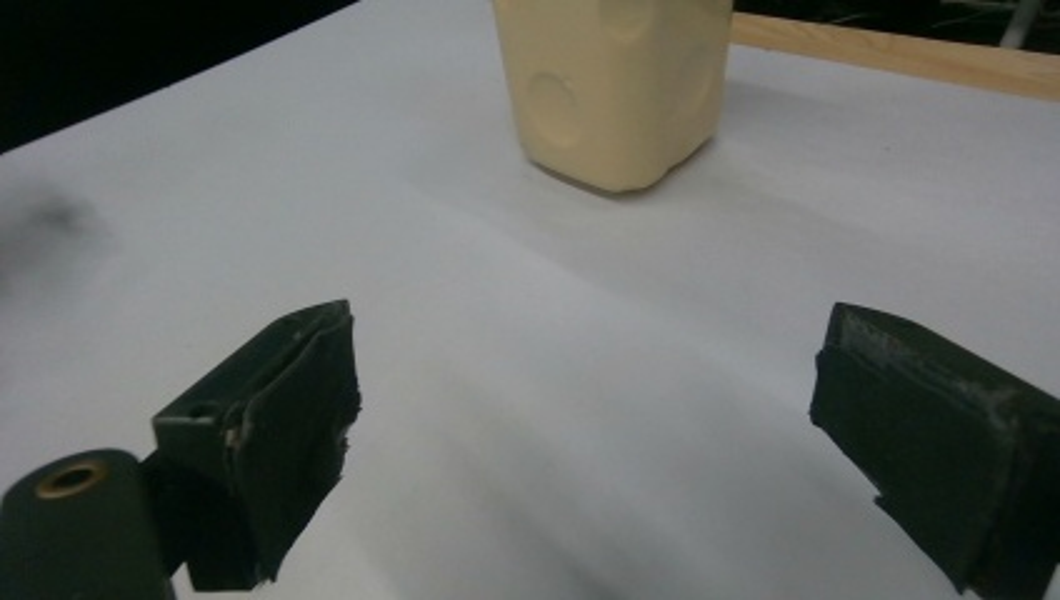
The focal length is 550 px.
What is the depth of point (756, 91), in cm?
30.1
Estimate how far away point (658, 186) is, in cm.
25.6
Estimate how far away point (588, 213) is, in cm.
25.0
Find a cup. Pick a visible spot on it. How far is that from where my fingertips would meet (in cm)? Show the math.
Where the fingertips would meet: pixel (572, 331), depth ~ 11.2 cm
Cup: pixel (613, 86), depth ~ 20.8 cm
Forward = object depth - fingertip depth = 20.8 - 11.2 = 9.6 cm
Right of the fingertips ~ 2.4 cm
Down from the fingertips ~ -8.8 cm
Total distance = sqrt(forward**2 + right**2 + down**2) = sqrt(9.6**2 + 2.4**2 + (-8.8)**2) = 13.2 cm
